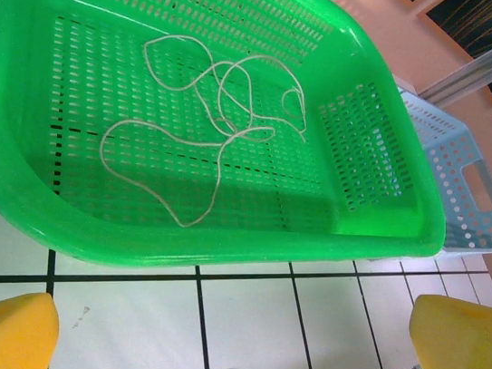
If I want the fingers aimed exactly at the green basket at [54, 71], how do I shift them without going forward? Reply in plain English.
4.8 inches to the left and 1.2 inches up in the tool frame.
Distance from the jaw tips to the green basket at [54, 71] along the approach axis? Tell me briefly.
7.4 inches or so.
